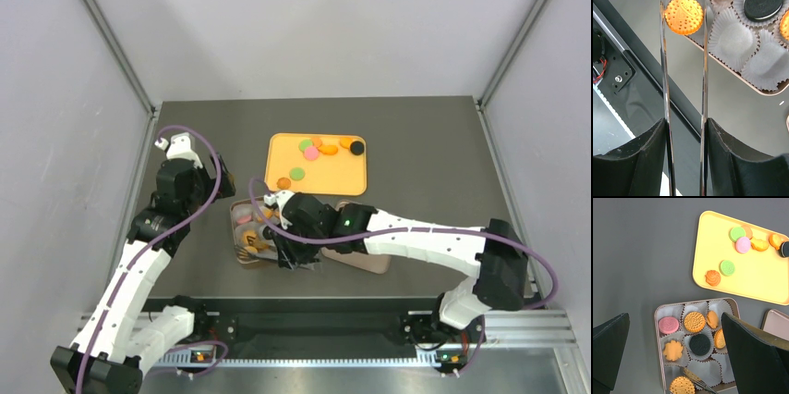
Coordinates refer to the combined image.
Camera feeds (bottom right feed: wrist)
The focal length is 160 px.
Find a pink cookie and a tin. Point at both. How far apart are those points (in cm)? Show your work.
Pink cookie: at (668, 324), depth ~ 34.0 cm
Tin: at (656, 320), depth ~ 33.1 cm
Difference across the image ~ 2.6 cm
Depth difference = 34.0 - 33.1 = 0.9 cm
Straight-line distance = sqrt(difference across the image**2 + depth difference**2) = sqrt(2.6**2 + 0.9**2) = 2.8 cm
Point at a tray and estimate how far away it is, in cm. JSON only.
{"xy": [754, 275], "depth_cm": 44.4}
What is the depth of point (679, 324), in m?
0.347
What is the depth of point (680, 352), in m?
0.343
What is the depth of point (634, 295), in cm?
35.7
